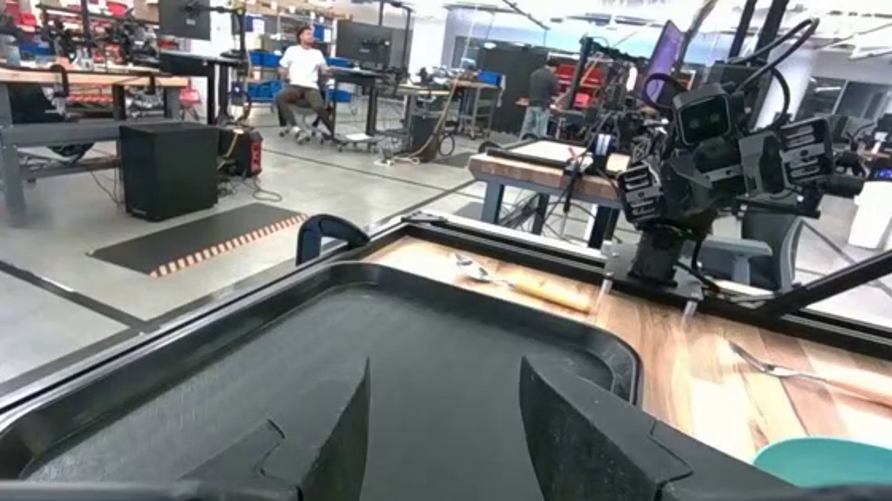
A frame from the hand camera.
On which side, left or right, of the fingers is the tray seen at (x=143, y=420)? left
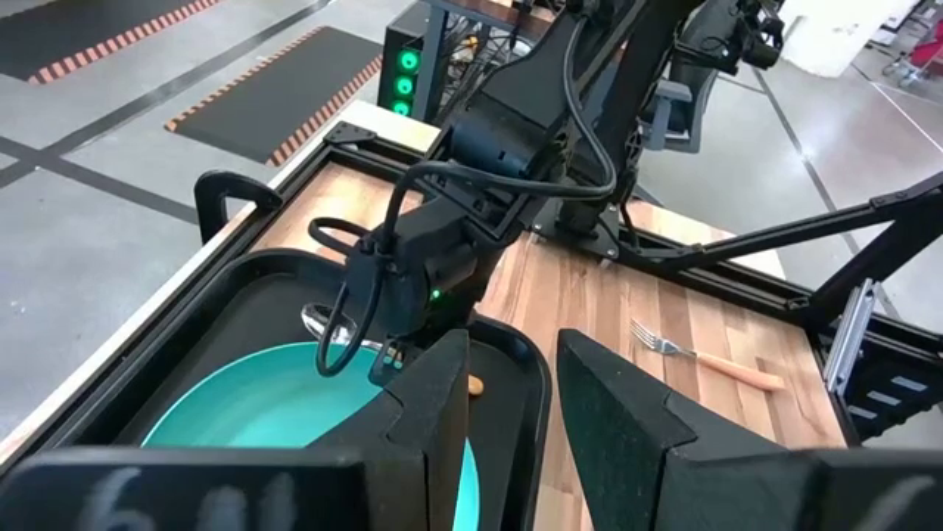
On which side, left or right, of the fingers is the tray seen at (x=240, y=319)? left
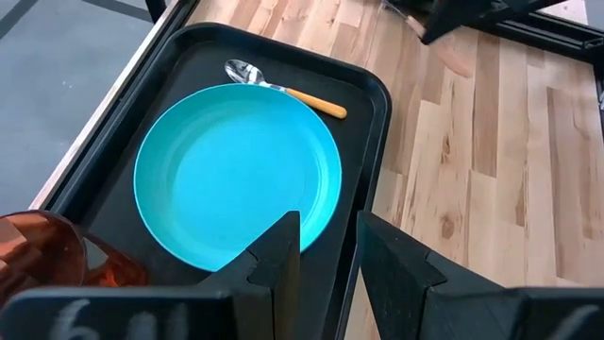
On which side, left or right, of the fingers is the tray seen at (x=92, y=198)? left
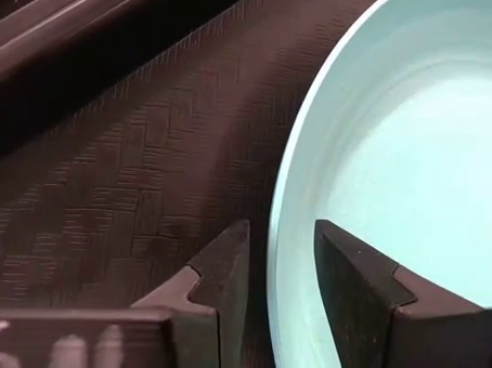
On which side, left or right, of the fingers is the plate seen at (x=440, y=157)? right
